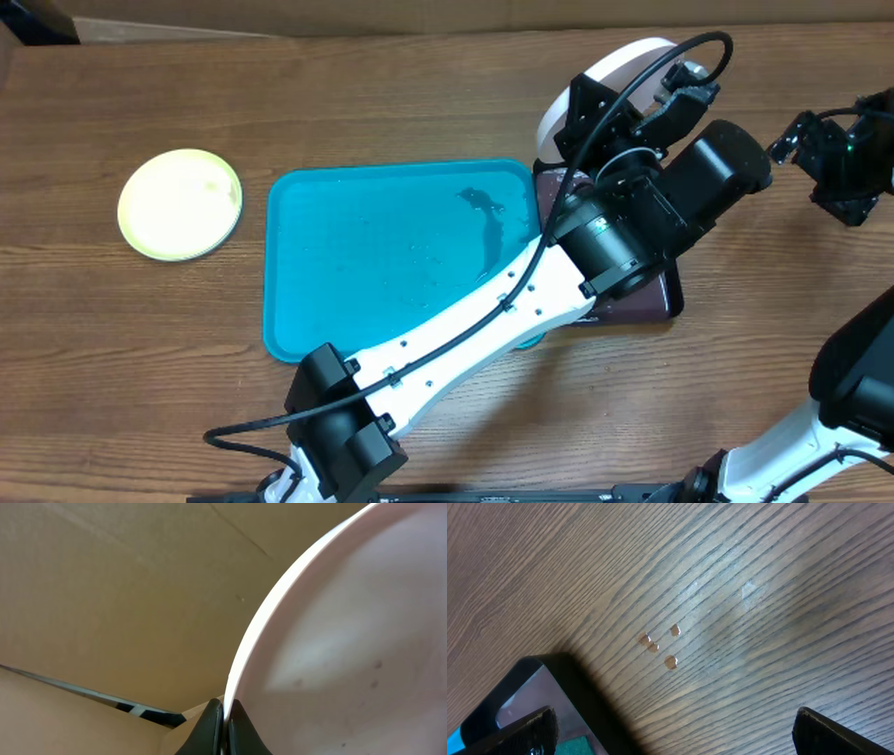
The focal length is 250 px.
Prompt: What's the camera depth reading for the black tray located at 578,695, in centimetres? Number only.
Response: 24.8

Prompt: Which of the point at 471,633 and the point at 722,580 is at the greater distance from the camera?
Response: point at 471,633

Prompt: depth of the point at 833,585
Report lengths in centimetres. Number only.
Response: 18.1

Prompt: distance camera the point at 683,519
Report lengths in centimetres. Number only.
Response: 20.9

